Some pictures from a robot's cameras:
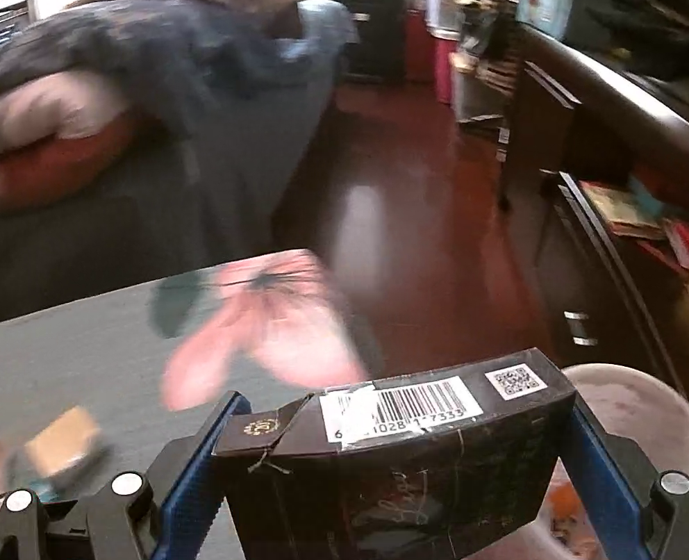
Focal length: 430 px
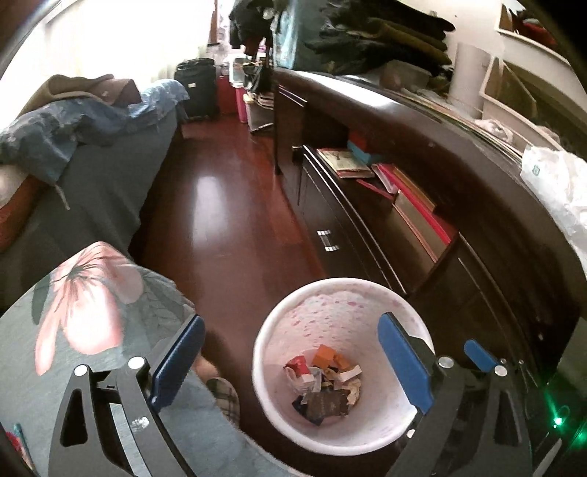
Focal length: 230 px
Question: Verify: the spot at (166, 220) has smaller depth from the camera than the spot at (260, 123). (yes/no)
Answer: yes

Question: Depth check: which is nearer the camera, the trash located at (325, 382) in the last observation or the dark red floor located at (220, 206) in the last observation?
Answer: The trash, by the look of it.

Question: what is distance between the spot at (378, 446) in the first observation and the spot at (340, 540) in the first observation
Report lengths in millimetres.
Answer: It's about 28 mm.

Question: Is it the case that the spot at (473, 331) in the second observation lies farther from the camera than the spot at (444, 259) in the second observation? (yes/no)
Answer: no

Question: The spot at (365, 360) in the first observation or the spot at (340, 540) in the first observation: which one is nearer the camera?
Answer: Pretty sure it's the spot at (340, 540) in the first observation.

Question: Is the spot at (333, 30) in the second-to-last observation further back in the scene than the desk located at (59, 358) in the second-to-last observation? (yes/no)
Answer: yes

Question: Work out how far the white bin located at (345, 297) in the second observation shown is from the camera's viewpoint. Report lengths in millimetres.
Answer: About 305 mm.

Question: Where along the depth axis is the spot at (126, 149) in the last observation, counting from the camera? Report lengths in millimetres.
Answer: Depth: 611 mm.

